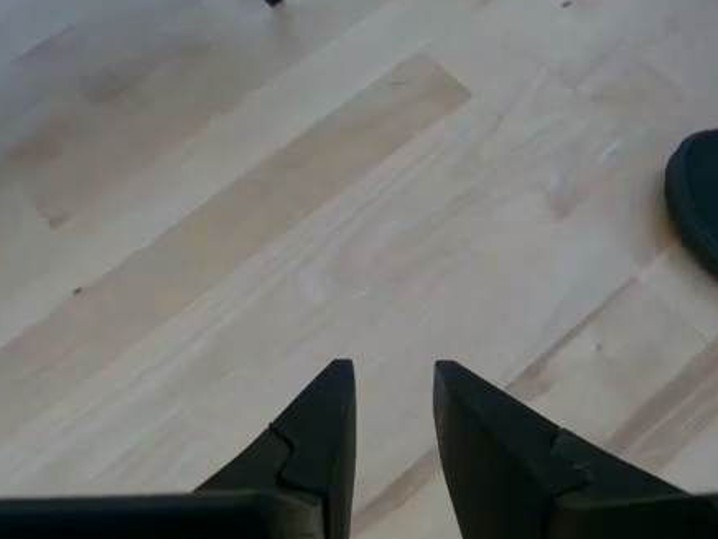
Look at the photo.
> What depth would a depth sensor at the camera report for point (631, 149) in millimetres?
313
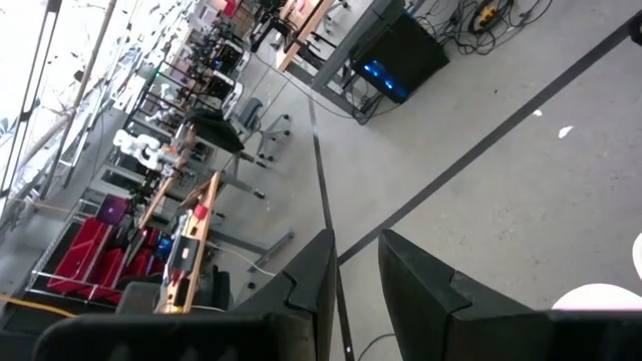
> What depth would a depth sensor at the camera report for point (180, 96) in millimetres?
4615
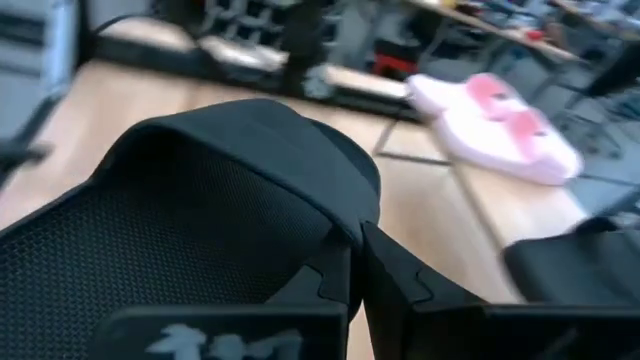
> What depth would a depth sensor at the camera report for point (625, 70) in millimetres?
3087
